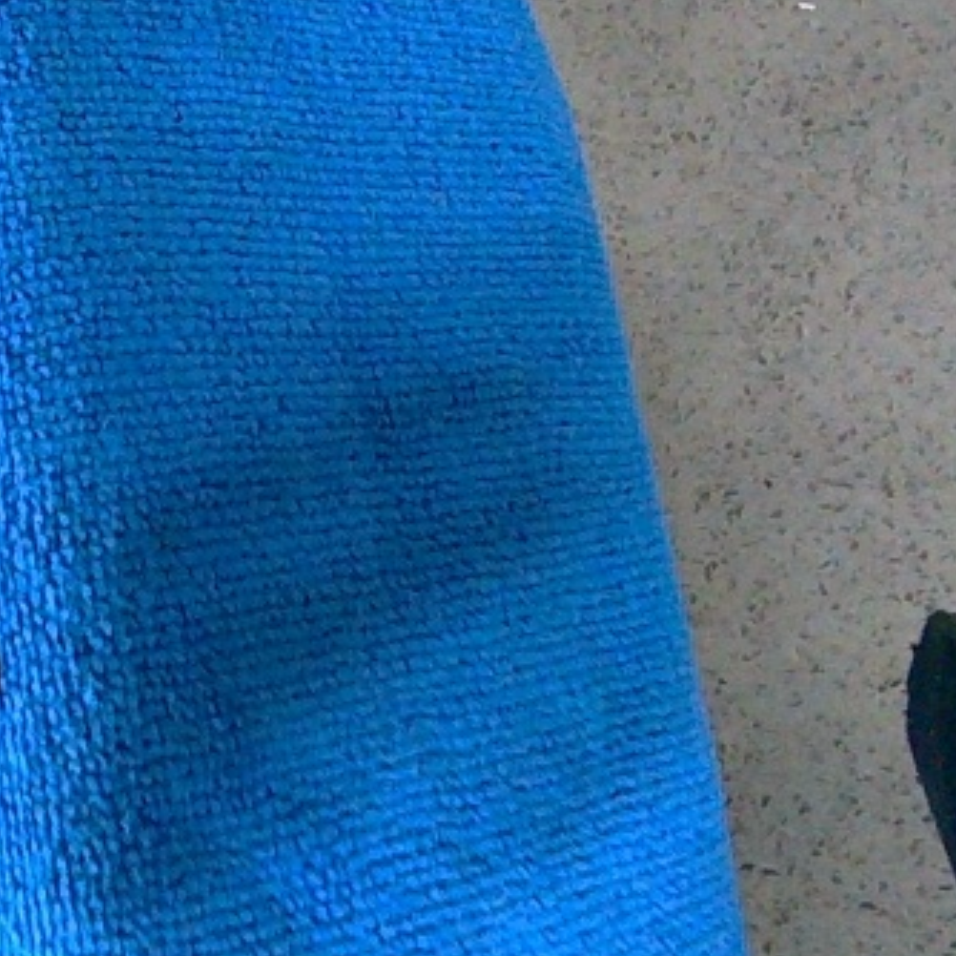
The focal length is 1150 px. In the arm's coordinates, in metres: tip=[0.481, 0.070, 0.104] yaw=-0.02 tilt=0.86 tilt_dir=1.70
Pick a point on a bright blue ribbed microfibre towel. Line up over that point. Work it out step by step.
Bright blue ribbed microfibre towel: pixel (347, 791)
Spot straight below the gripper: (452, 692)
Error right in the picture ~ -0.012 m
Error up in the picture ~ -0.011 m
Picture right, in the arm's axes = (cos(yaw), sin(yaw)) = (cos(-0.02), sin(-0.02)) = (1.000, -0.020)
Picture up, in the arm's axes = (-sin(yaw), cos(yaw)) = (0.020, 1.000)
Move = error right * picture right + error up * picture up = -0.012 * (1.000, -0.020) + (-0.011) * (0.020, 1.000) = (-0.012, -0.011) m
New position = tip + move = (0.481, 0.070) + (-0.012, -0.011) = (0.469, 0.059) m
Distance to move = sqrt((-0.012)**2 + (-0.011)**2) = 0.016 m
Lined up before moving (within 0.02 m)? 0.016 < 0.02, so yes
